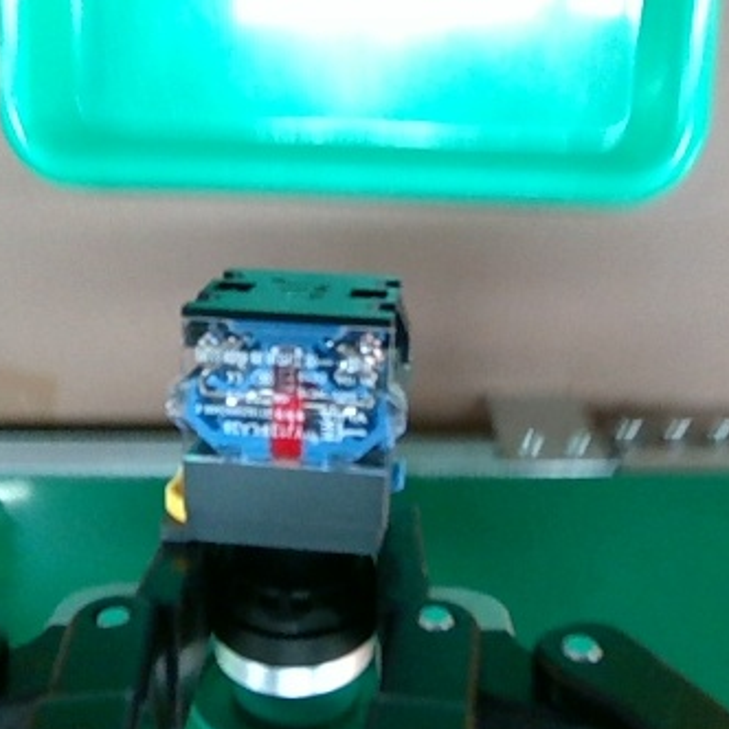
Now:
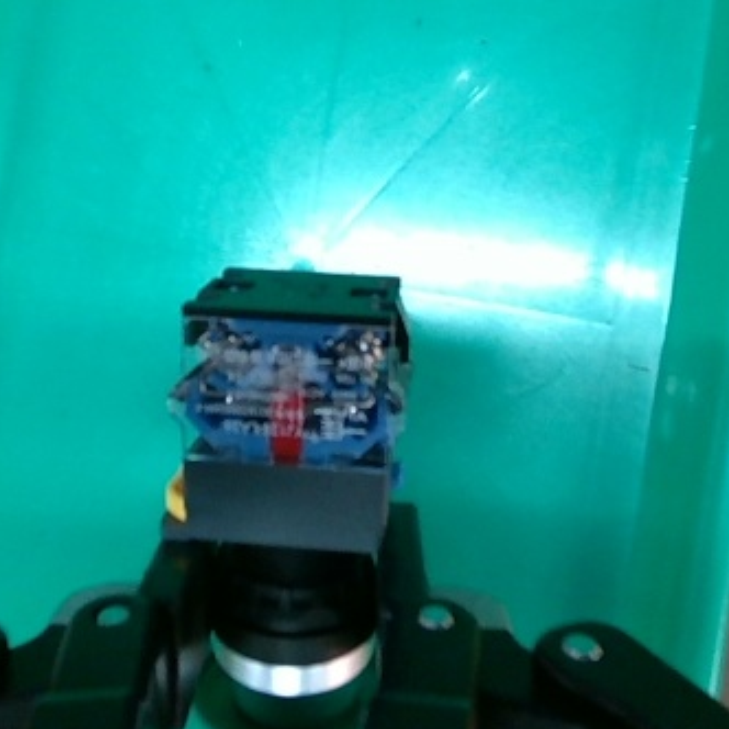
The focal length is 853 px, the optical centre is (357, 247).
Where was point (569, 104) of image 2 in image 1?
out of view
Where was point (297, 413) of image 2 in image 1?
moved
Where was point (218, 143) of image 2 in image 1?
out of view
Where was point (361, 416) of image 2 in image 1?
moved
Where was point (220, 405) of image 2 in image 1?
moved
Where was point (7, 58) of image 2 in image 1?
out of view
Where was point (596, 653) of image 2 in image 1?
on the gripper
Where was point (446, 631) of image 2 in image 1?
on the gripper
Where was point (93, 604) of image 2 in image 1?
on the gripper
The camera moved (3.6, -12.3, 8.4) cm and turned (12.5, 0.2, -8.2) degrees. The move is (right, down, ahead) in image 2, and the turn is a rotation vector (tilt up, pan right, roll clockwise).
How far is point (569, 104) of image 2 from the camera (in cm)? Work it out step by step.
Match in image 1: out of view, so can't triangulate
Estimated depth ≈ 24.8 cm
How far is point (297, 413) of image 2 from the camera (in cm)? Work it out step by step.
Match in image 1: it moved, so can't triangulate
Estimated depth ≈ 12.9 cm
